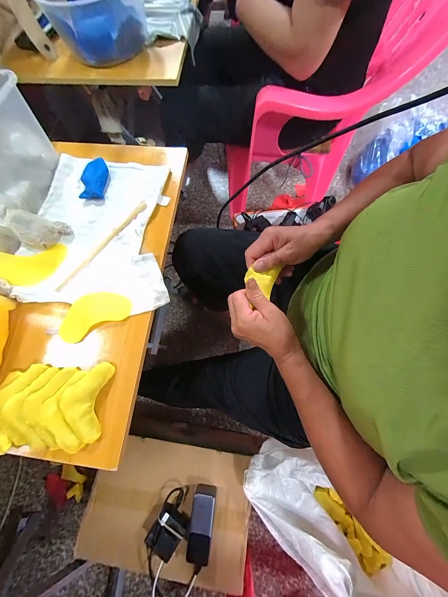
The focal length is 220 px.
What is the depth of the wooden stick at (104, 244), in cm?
40.4
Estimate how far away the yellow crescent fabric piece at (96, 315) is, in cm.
37.1
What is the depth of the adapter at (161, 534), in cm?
52.5
